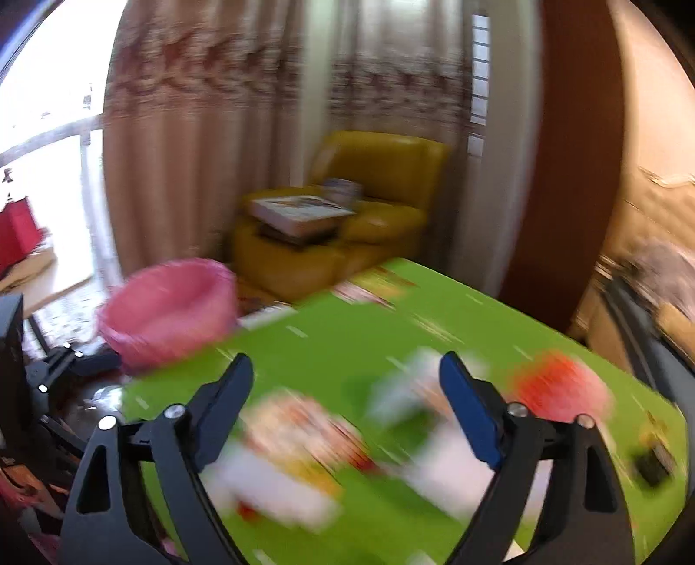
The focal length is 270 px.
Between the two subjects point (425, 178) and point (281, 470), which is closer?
point (281, 470)

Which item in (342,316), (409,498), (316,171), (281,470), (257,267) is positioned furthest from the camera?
(316,171)

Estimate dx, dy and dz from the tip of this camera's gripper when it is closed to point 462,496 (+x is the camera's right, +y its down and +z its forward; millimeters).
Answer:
(86, 123, 13)

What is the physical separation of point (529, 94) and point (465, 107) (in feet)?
1.441

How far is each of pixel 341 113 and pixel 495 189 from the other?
1.227 m

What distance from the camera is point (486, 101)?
1.125 metres

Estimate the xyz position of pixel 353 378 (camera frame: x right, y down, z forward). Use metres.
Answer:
(0.008, 0.109, 0.305)

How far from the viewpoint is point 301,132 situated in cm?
148.2

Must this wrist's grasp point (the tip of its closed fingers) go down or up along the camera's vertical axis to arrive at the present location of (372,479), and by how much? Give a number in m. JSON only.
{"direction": "down", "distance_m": 0.139}

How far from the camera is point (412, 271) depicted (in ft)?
1.818

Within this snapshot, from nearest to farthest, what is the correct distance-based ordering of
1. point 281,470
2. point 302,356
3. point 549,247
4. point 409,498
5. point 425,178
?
point 409,498
point 281,470
point 302,356
point 549,247
point 425,178

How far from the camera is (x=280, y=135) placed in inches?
56.15

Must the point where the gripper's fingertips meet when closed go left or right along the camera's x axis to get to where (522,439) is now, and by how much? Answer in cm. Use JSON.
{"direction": "right", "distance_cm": 4.9}

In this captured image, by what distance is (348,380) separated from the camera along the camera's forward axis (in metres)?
0.302

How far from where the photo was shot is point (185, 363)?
0.978 feet

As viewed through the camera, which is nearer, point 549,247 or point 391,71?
point 549,247

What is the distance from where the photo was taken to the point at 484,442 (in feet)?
0.222

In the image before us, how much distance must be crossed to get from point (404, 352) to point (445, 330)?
0.089 metres

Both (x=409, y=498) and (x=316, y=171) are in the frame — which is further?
(x=316, y=171)

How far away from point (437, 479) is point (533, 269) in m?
0.604

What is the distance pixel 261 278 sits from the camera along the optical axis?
1204 millimetres

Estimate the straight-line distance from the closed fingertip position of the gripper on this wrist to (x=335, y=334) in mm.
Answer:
247

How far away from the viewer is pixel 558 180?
44.8 centimetres

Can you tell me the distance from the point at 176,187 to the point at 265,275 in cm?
62.8

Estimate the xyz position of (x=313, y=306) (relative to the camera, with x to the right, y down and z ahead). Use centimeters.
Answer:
(-5.4, 3.2, 42.9)

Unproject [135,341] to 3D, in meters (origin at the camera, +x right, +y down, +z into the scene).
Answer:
(-0.278, 0.073, 0.266)

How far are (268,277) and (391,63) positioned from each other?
5.358ft
